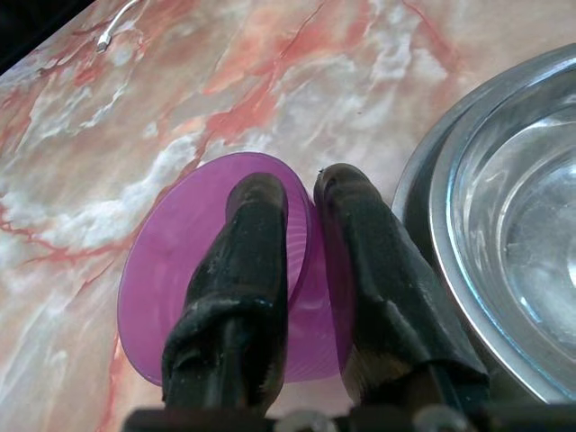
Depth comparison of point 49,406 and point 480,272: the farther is point 49,406.
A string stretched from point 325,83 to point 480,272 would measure 18 cm.
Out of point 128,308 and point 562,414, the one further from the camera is point 128,308.
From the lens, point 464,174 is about 14 cm away.
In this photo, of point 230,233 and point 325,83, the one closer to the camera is point 230,233.
